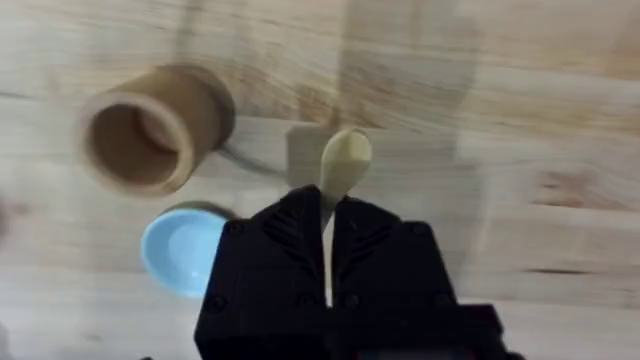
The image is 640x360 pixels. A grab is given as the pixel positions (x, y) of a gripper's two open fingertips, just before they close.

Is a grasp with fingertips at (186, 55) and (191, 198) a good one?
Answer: Yes

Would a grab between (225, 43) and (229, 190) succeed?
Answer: No

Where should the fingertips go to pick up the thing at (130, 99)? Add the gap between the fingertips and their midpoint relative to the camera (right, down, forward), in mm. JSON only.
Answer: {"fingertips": [[100, 70], [211, 178]], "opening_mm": 80, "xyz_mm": [-92, -26, 205]}

